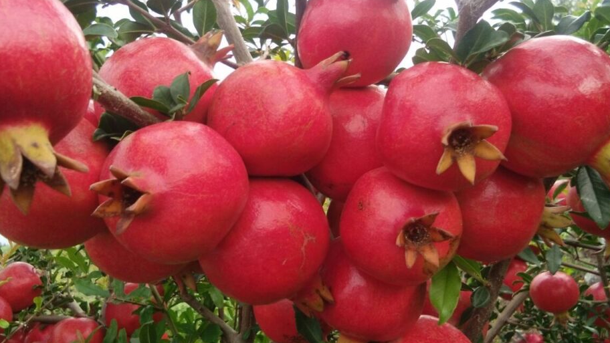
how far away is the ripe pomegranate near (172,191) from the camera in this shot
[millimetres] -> 426 millimetres.
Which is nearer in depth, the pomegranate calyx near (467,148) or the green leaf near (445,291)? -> The pomegranate calyx, it seems.
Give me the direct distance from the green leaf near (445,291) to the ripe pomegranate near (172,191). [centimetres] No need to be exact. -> Around 22 centimetres.
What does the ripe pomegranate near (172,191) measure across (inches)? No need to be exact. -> Best guess: 3 inches.
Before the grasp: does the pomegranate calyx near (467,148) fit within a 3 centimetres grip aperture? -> no
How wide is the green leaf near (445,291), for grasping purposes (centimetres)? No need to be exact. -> About 2 centimetres across.
